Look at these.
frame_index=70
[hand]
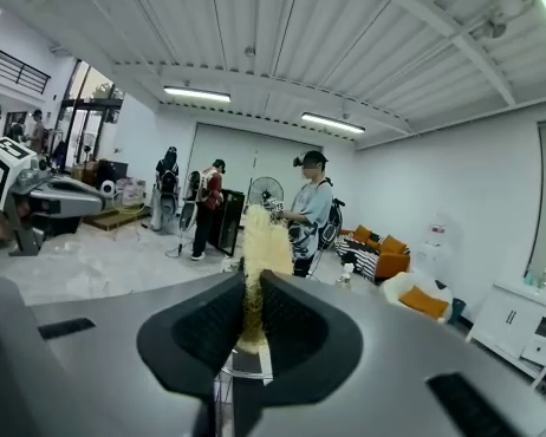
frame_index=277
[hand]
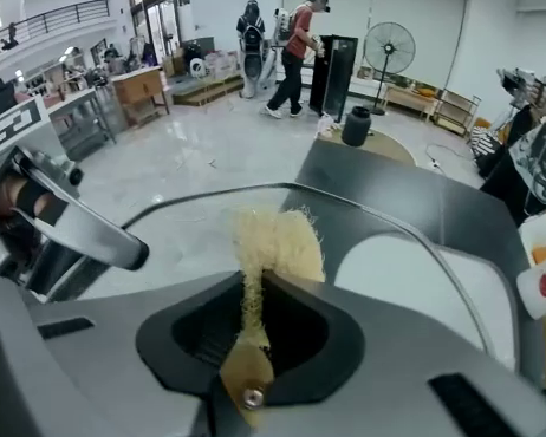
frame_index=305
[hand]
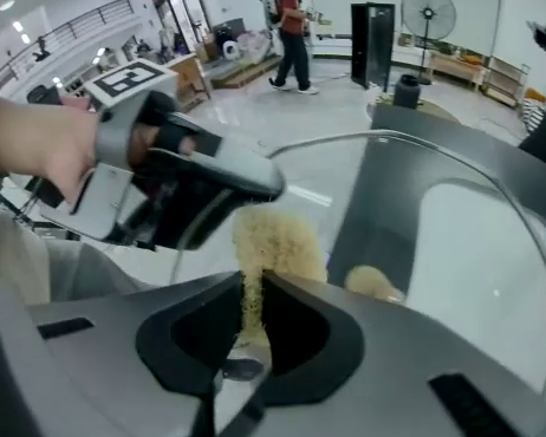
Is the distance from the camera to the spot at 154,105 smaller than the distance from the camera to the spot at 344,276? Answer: Yes.
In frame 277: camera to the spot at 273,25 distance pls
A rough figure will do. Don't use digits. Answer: Two hundred forty-six centimetres.
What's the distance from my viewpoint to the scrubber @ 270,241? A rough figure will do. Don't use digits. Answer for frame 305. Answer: Eleven centimetres.
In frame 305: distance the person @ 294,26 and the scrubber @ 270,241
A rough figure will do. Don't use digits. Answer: Two hundred fifty-eight centimetres.
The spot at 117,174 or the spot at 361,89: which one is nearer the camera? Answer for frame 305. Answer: The spot at 117,174.
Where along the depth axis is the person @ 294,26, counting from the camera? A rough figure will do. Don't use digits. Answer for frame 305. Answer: One hundred thirty-seven centimetres.
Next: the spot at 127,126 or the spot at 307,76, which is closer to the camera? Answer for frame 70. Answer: The spot at 307,76.
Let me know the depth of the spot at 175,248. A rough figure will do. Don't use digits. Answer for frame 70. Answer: Two hundred seventy-four centimetres.
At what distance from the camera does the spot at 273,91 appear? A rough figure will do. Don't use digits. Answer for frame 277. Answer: Three hundred one centimetres.
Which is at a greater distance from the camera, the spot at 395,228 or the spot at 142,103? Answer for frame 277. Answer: The spot at 142,103.
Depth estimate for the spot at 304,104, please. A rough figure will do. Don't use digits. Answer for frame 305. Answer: One hundred eighty-five centimetres.
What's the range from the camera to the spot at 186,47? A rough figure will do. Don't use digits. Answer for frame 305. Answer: Four hundred fifteen centimetres.
